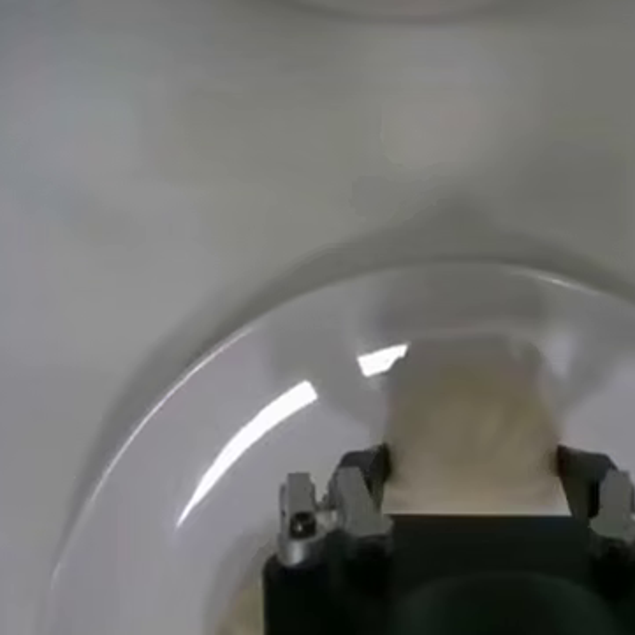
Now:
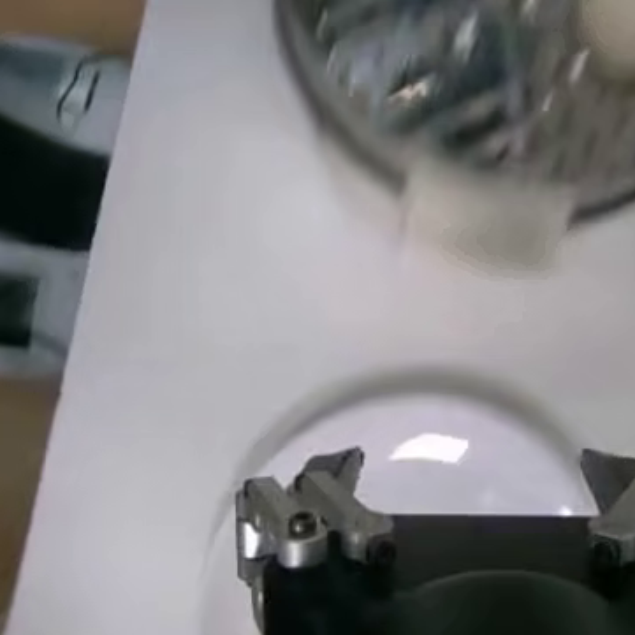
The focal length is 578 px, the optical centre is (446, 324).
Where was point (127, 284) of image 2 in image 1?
out of view
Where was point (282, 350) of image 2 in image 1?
[115, 271]
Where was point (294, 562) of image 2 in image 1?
on the gripper
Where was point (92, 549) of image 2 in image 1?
out of view
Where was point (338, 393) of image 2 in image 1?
[235, 325]
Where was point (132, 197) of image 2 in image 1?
out of view
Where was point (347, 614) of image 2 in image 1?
on the gripper
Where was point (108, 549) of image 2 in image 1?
out of view
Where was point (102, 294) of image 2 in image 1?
out of view
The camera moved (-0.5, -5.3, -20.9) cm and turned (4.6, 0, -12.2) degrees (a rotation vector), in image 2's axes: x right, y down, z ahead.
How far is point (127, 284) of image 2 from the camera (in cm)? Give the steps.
Match in image 1: out of view, so can't triangulate
Depth ≈ 44.6 cm
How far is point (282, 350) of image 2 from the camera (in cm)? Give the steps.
Match in image 1: (115, 271)
Lens distortion: small
Without the rotation = (115, 271) rotated by (-4.6, 0, 12.2) degrees = (132, 249)
Parallax in x = 132 − 282 = -150 px
Pixels from centre = 132 − 446 = -314 px
Depth = (focal length × move right − pixels from centre × move ahead) ÷ parallax = (578 × (-0.5) − (-314) × (-20.9)) ÷ (-150) = (-289 − 6562.6) ÷ (-150) = -6851.6 ÷ (-150) = 45.7 cm
